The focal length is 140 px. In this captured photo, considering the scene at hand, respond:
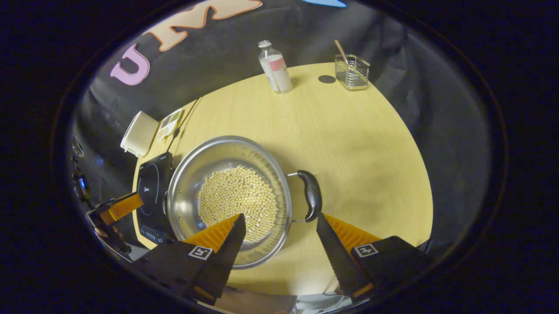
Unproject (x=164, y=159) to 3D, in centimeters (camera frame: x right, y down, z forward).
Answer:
(-36.7, -0.3, 33.4)

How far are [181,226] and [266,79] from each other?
1.848 feet

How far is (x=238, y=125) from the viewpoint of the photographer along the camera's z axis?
0.356m

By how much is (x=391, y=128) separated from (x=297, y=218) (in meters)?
0.305

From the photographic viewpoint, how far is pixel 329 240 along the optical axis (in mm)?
96

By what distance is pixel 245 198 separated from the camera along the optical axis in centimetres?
27.0

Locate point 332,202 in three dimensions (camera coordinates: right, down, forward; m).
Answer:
(0.091, 0.084, 0.225)

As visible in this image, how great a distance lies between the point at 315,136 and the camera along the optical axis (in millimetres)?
283

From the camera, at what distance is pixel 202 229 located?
10.34 inches

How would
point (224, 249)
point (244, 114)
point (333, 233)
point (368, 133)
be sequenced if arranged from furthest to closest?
point (244, 114) → point (368, 133) → point (333, 233) → point (224, 249)

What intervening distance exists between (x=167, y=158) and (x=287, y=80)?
0.439m

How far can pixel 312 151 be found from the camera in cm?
27.2

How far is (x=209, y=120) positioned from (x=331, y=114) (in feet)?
1.239

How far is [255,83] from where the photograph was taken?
42.7cm

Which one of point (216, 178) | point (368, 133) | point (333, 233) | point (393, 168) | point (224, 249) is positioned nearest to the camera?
point (224, 249)

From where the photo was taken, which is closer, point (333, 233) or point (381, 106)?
point (333, 233)

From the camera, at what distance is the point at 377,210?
0.639 ft

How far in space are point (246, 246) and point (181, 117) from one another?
24.71 inches

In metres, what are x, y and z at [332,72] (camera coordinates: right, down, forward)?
(0.174, -0.333, 0.356)

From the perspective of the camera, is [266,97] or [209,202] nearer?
[209,202]

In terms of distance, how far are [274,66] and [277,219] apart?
1.247 feet

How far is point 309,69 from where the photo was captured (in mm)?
388

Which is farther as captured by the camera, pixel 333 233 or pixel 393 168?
pixel 393 168
